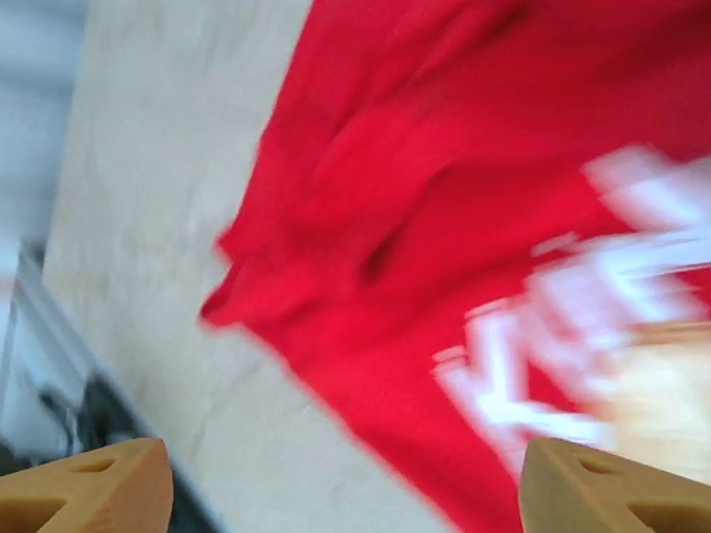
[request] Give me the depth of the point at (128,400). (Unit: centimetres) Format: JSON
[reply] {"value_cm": 43.7}
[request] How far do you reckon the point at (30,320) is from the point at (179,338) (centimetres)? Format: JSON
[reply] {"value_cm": 29.5}
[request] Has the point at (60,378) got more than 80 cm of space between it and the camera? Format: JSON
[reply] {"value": false}
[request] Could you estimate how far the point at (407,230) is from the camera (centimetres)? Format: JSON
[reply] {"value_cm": 23.8}
